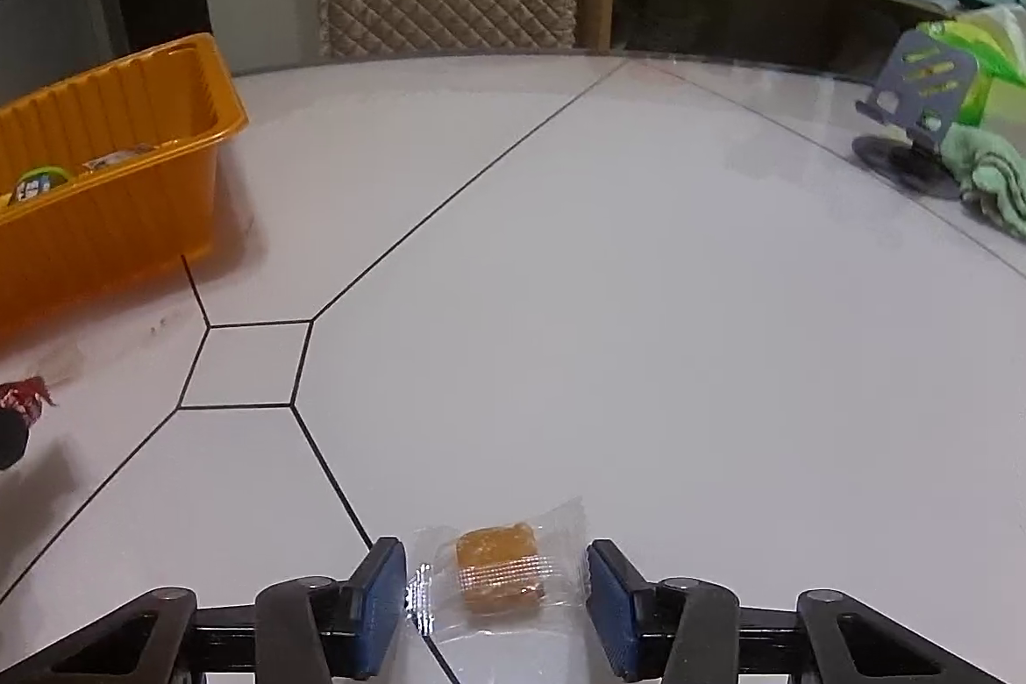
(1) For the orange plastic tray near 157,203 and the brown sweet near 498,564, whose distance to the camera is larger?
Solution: The orange plastic tray.
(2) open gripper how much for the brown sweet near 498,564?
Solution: 2.1cm.
